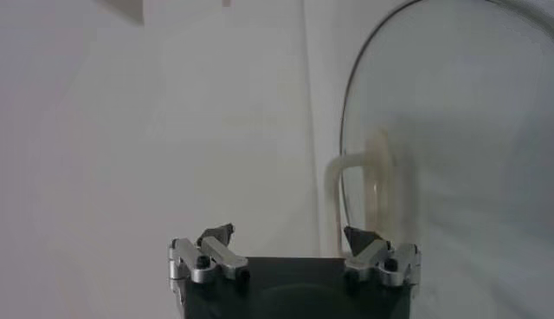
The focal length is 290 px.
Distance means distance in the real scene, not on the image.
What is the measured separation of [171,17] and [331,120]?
0.912 feet

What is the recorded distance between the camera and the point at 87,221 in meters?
0.471

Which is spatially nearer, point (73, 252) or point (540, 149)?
point (540, 149)

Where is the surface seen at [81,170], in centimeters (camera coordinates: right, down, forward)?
(-31.2, 1.5, 44.9)

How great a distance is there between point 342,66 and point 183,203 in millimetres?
339

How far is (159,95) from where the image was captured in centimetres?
43.9

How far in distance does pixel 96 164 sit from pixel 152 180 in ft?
0.289

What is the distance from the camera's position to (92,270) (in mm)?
494

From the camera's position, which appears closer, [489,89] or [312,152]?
[489,89]

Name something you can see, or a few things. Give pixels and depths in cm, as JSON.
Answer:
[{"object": "cover", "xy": [451, 147], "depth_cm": 16.7}]

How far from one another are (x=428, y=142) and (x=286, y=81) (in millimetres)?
310

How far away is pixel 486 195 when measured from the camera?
147mm

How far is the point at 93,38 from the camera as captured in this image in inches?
15.68

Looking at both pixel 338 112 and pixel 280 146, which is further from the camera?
pixel 280 146

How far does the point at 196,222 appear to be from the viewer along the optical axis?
19.64 inches

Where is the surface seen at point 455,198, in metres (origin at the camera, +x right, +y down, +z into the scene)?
(0.106, 0.022, 0.169)

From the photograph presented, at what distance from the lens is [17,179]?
44.0 centimetres

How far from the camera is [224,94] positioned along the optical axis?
453 millimetres
